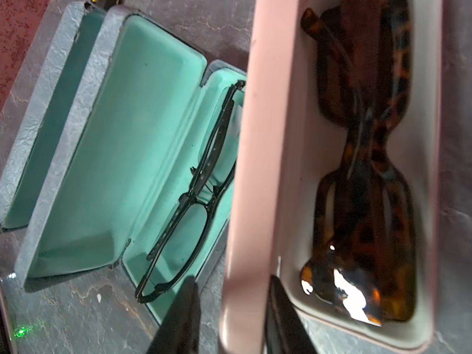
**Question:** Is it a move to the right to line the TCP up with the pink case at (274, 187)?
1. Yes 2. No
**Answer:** 1.

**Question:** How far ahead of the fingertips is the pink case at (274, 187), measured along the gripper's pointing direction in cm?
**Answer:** 1.1 centimetres

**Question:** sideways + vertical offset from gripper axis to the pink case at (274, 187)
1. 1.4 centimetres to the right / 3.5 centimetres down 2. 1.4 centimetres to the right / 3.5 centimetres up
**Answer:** 2.

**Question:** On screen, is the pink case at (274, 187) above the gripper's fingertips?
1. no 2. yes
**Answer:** 2.

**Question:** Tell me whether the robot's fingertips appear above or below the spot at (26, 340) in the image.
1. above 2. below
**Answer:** 1.

